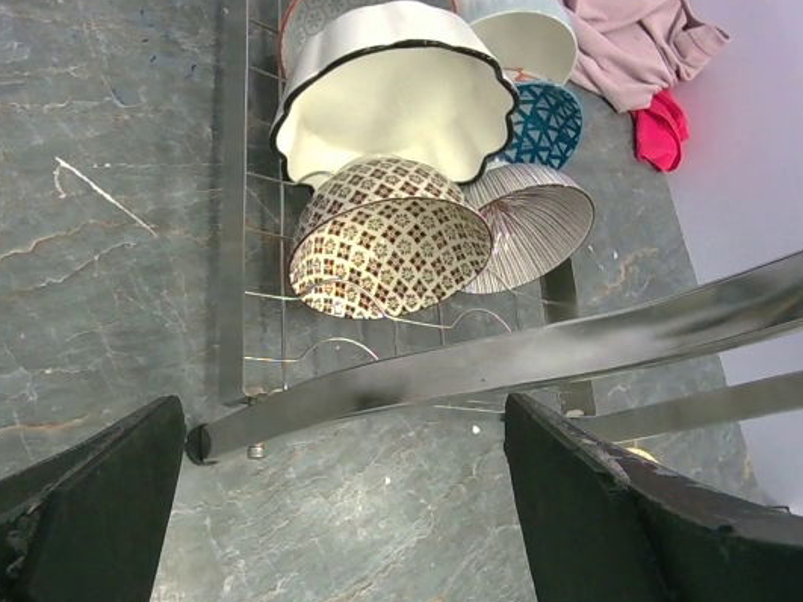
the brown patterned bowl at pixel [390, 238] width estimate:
11.1 cm
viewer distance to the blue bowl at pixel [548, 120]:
40.4 cm
